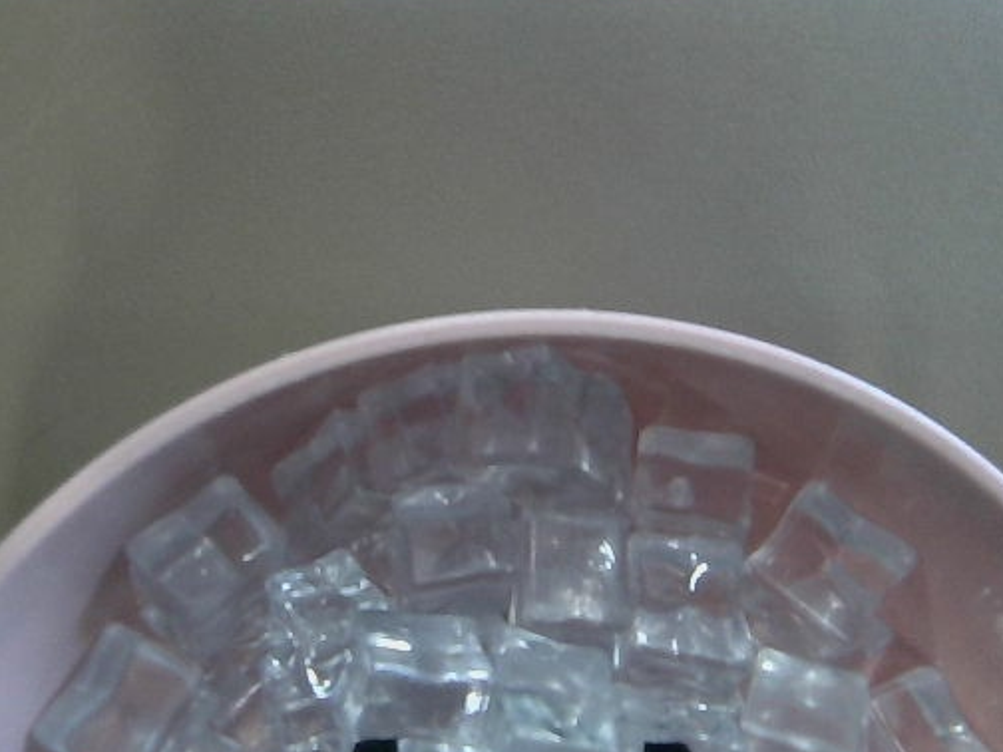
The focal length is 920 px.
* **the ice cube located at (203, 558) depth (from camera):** 6.9 inches
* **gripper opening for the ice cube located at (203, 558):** 1.2 inches
